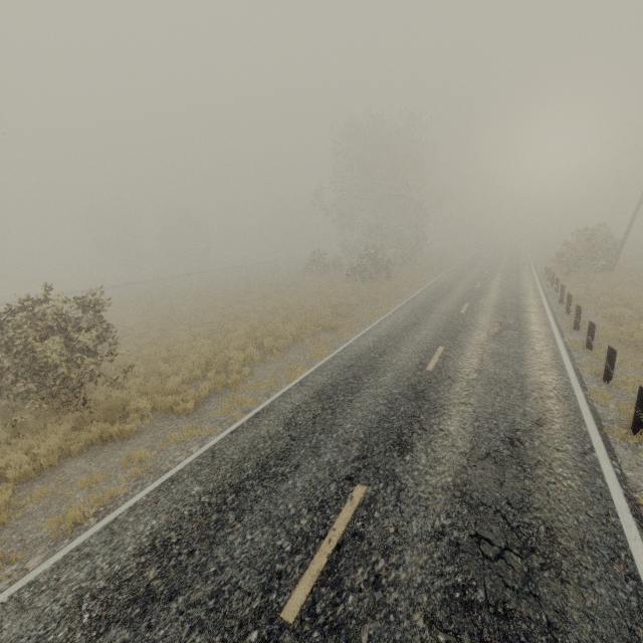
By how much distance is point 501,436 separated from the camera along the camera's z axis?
6.54 metres

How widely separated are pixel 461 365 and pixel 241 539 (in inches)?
308

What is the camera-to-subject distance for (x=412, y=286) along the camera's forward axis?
25609 millimetres

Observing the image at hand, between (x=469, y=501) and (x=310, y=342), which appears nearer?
(x=469, y=501)

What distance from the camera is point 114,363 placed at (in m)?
13.0

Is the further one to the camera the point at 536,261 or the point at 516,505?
the point at 536,261

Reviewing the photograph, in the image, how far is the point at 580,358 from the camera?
407 inches

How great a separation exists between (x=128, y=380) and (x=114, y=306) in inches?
755

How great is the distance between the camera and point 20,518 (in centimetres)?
576

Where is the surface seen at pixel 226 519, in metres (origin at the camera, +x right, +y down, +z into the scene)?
(-1.50, 3.13, 5.07)

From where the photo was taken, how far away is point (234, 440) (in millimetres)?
7227

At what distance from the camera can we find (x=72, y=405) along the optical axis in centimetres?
888

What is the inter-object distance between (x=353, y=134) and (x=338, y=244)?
15246mm

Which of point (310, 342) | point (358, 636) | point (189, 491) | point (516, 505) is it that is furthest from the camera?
point (310, 342)

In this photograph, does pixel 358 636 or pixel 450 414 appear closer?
pixel 358 636

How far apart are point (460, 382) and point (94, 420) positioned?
32.9ft

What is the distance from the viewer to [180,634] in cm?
360

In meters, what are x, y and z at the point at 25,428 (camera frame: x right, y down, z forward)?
(-7.80, 2.82, 8.48)

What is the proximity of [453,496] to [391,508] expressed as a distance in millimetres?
1043

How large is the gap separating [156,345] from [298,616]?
44.1 ft

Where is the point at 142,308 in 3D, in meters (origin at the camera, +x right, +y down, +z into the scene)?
(-14.03, -0.98, 25.16)

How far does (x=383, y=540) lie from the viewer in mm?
4504

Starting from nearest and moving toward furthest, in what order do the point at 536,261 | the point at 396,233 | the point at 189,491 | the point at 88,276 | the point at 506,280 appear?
the point at 189,491, the point at 506,280, the point at 536,261, the point at 396,233, the point at 88,276
